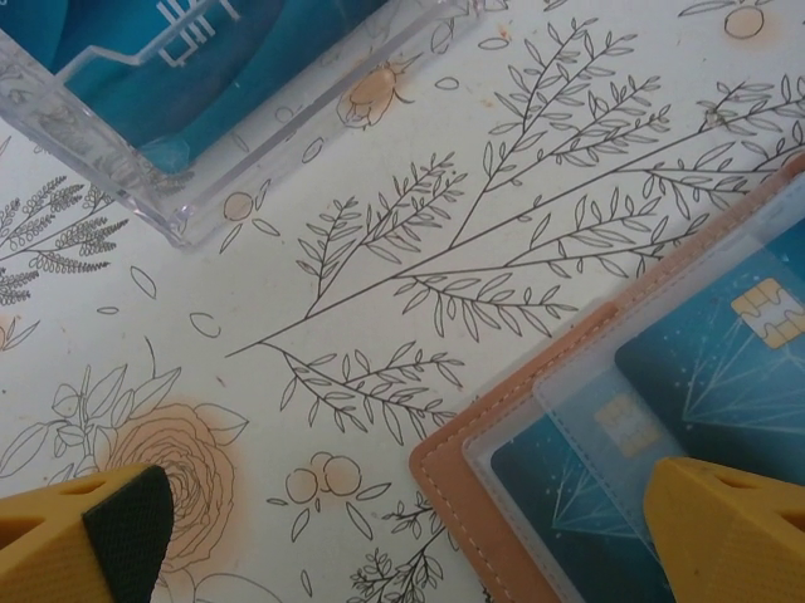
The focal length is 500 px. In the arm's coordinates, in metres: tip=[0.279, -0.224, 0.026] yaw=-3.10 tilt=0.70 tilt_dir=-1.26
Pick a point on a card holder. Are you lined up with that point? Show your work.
Card holder: pixel (459, 465)
Where the gripper would land if lowered straight down: (426, 473)
Error right in the image ≈ 0.007 m
Error up in the image ≈ 0.002 m
Image right, in the arm's axes = (cos(yaw), sin(yaw)) = (cos(-3.10), sin(-3.10)) = (-0.999, -0.042)
Image up, in the arm's axes = (-sin(yaw), cos(yaw)) = (0.042, -0.999)
Move = error right · image right + error up · image up = 0.007 · (-0.999, -0.042) + 0.002 · (0.042, -0.999) = (-0.007, -0.002) m
New position = tip + move = (0.279, -0.224) + (-0.007, -0.002) = (0.272, -0.226) m
Length of the move = √((-0.007)² + (-0.002)²) = 0.007 m
Lined up (within 0.02 m)? 0.007 < 0.02, so yes
